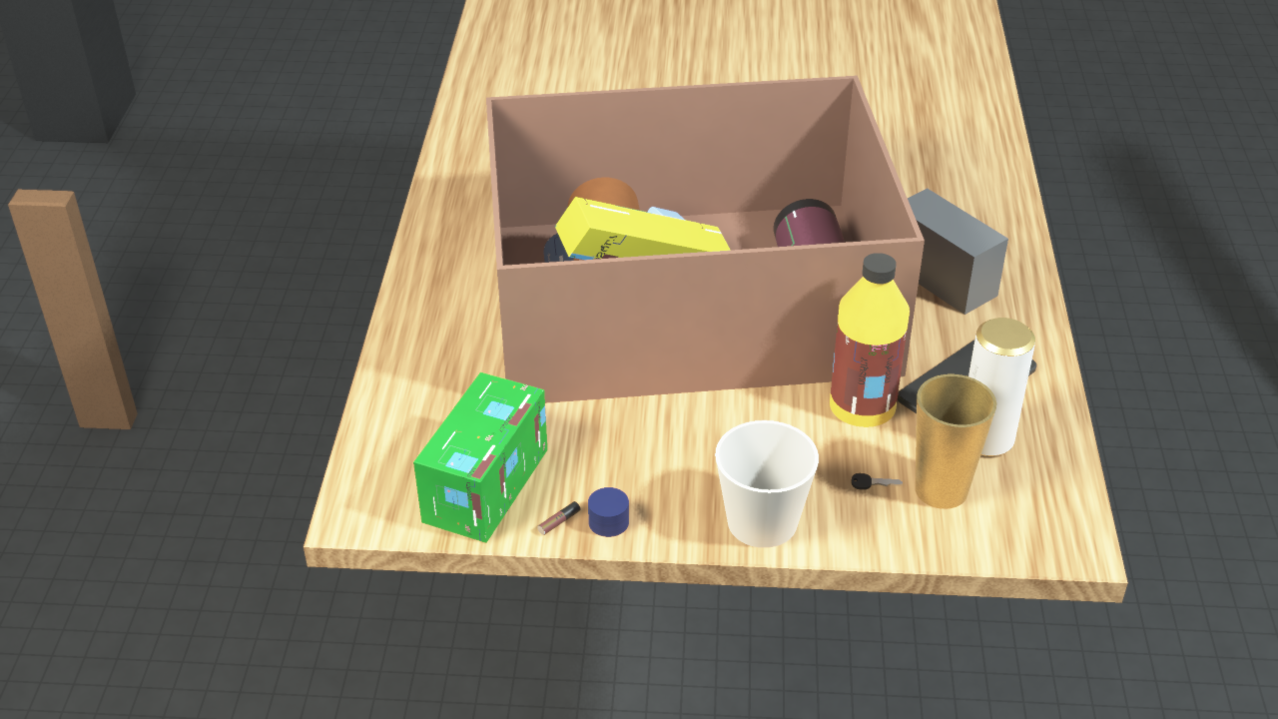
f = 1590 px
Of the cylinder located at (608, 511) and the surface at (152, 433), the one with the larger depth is the surface at (152, 433).
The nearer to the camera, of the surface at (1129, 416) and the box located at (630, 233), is the box located at (630, 233).
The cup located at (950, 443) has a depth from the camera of 4.6 feet.
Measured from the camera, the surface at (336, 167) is 11.5 feet away.
